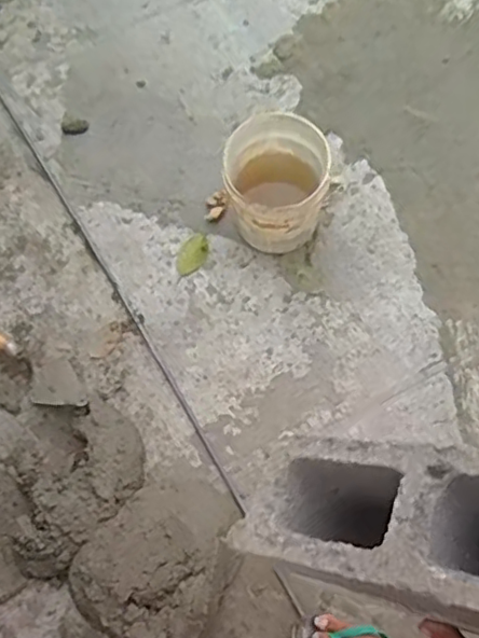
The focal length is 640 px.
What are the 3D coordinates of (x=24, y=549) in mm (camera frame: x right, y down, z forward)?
(-402, 430, 1144)

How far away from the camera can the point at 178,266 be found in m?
1.442

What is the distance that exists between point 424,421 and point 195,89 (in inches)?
37.53

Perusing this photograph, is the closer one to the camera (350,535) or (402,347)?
(350,535)

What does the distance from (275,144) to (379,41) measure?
0.487 metres

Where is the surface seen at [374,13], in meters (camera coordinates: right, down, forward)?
(0.335, -0.728, 1.767)

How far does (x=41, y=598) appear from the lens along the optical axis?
114.8 cm

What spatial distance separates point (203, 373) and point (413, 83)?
2.888 ft

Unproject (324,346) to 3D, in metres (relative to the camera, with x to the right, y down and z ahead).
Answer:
(0.176, 0.065, 1.346)

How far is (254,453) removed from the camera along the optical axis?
4.143 ft

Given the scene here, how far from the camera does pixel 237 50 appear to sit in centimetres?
171.4

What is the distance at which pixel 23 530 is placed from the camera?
1.153 m

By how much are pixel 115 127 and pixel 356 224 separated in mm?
608

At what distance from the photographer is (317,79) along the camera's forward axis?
5.481 ft

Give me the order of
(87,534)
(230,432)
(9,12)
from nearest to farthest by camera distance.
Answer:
(87,534) < (230,432) < (9,12)

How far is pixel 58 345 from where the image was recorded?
1362mm

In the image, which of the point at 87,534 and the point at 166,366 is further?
the point at 166,366

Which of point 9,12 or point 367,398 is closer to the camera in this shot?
point 367,398

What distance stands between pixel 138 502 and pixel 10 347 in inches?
16.20

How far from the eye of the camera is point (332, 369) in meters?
1.323

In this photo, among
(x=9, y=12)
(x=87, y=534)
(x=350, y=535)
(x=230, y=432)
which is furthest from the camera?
(x=9, y=12)

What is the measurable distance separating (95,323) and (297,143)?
1.818ft

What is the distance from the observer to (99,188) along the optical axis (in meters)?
1.539
